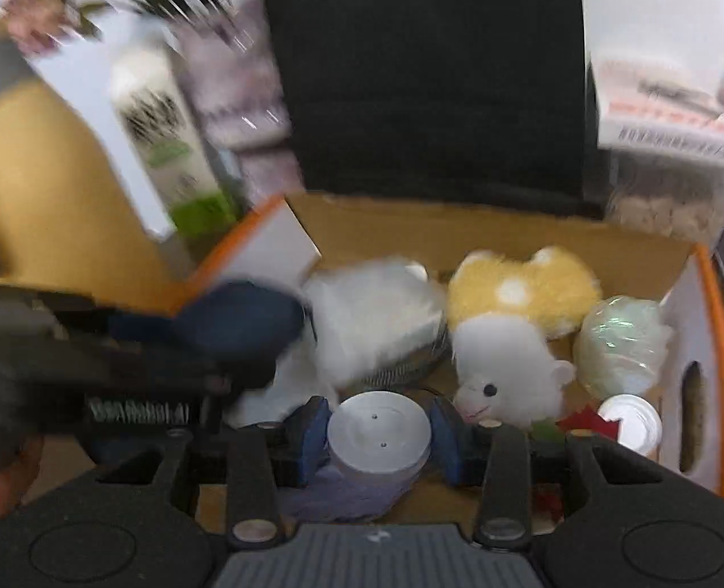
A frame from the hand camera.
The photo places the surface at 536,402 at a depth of 18.4 centimeters.
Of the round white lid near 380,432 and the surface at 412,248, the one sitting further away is the surface at 412,248.
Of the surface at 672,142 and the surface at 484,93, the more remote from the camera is the surface at 484,93.
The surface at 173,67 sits 33.6 centimeters from the camera.
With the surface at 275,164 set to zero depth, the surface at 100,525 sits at -35.7 centimeters.
